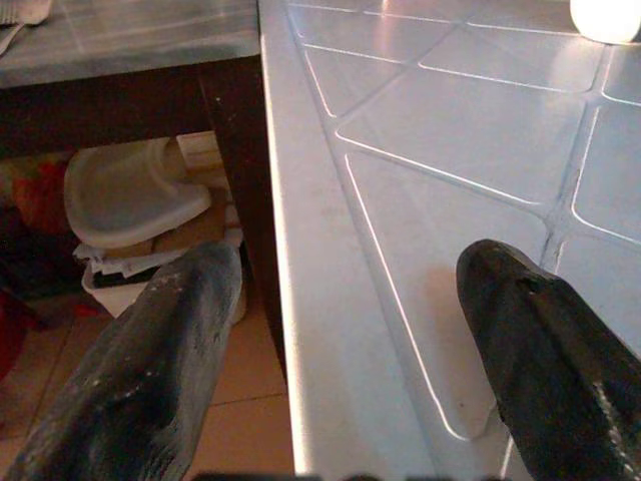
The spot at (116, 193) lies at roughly 33.7 inches from the camera.
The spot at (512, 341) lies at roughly 3.0 inches from the camera.
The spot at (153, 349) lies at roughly 2.4 inches from the camera.
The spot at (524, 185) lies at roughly 6.0 inches from the camera.
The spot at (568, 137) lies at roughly 7.0 inches from the camera.
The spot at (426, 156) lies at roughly 6.7 inches from the camera.
